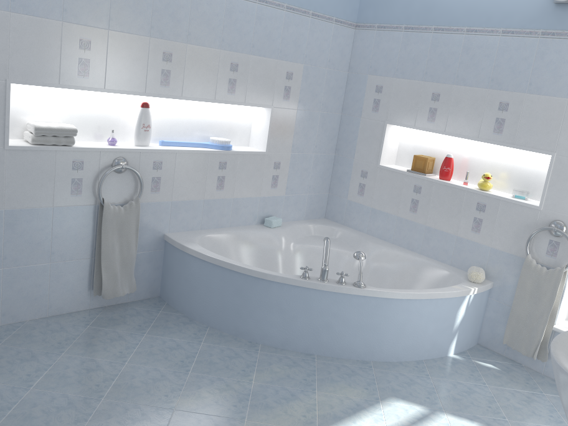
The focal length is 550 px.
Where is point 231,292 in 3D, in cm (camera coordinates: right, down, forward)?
(-31, 47, 331)

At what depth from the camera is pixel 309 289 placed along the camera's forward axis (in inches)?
125

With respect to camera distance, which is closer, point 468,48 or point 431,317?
point 431,317

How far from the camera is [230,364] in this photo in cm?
302

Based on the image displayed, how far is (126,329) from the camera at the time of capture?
3241 millimetres

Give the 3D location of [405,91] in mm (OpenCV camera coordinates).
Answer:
(889, -894, 4030)

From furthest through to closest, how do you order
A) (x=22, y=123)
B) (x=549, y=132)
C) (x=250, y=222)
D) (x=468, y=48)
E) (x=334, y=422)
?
1. (x=250, y=222)
2. (x=468, y=48)
3. (x=549, y=132)
4. (x=22, y=123)
5. (x=334, y=422)

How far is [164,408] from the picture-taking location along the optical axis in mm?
2558

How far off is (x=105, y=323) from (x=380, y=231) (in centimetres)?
212

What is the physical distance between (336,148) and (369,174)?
0.40m

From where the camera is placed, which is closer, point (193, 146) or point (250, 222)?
point (193, 146)

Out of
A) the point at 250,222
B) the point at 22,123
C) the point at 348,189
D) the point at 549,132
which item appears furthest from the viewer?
the point at 348,189

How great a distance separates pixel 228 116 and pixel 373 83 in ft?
3.80

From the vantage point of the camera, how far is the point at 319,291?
3.17 m

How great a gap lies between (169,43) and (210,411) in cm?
209

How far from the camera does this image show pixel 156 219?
11.7 ft

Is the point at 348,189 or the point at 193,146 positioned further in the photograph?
the point at 348,189

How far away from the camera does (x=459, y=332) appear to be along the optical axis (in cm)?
349

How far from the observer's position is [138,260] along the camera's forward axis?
3572 mm

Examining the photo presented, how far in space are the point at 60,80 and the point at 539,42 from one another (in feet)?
9.11

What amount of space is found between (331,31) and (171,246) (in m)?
2.01

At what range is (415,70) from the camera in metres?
3.96

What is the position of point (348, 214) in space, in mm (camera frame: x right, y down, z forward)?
(526, 13, 4500)
